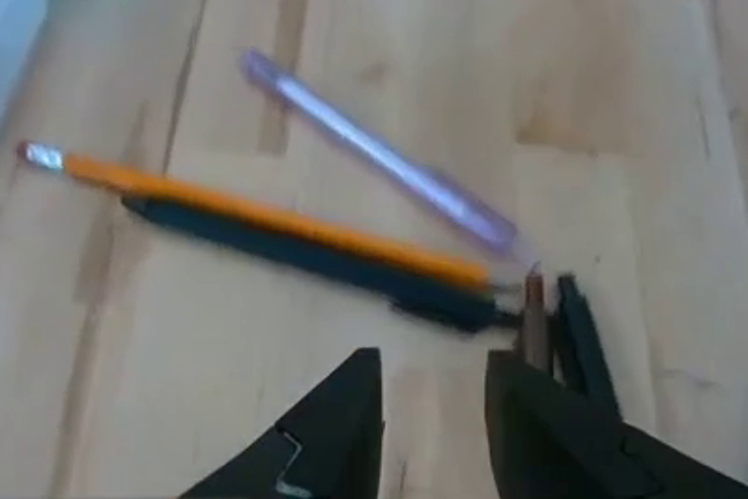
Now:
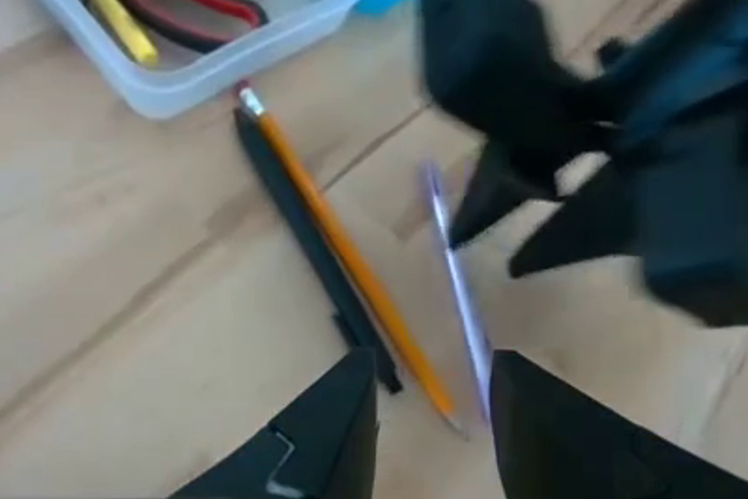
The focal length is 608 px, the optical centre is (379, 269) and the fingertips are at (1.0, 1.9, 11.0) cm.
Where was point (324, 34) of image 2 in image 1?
[39, 22]
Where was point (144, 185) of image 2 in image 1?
out of view
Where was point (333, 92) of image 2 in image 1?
[99, 68]
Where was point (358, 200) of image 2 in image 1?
[207, 146]
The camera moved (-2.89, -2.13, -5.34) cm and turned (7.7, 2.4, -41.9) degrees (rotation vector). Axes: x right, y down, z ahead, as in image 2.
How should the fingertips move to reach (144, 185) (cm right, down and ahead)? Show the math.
Match in image 1: out of view, so can't triangulate
Depth ≈ 25.8 cm
Right of the camera = (x - centre x) × depth / focal length = (144 - 379) × 25.8 / 608 = -10.0 cm
Down from the camera = (y - centre y) × depth / focal length = (185 - 269) × 25.8 / 608 = -3.6 cm
From the fingertips = (right, down, depth) - fingertips = (-10.0, -3.6, 25.8) - (1.0, 1.9, 11.0) = (-11.0, -5.5, 14.8) cm
If I closed now, would that point be between the fingertips? no
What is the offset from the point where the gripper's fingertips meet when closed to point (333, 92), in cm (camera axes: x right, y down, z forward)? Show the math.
Match in image 1: (99, 68)
Lens distortion: small
Without the rotation = (99, 68) rotated by (-7.7, -2.4, 41.9) degrees = (257, 10)
Parallax in y = 10 - 92 = -82 px
Pixels from centre = 10 - 269 = -259 px
Depth = (focal length × move down - pixels from centre × move ahead) / parallax = (608 × (-2.13) - (-259) × (-5.34)) / (-82) = (-1295.04 - 1383.06) / (-82) = -2678.1 / (-82) = 32.7 cm
Right of the camera = (x - centre x) × depth / focal length = (333 - 379) × 32.7 / 608 = -2.5 cm
Down from the camera = (y - centre y) × depth / focal length = (92 - 269) × 32.7 / 608 = -9.5 cm
From the fingertips = (right, down, depth) - fingertips = (-2.5, -9.5, 32.7) - (1.0, 1.9, 11.0) = (-3.5, -11.4, 21.7) cm
If I closed now, would that point be between the fingertips? no
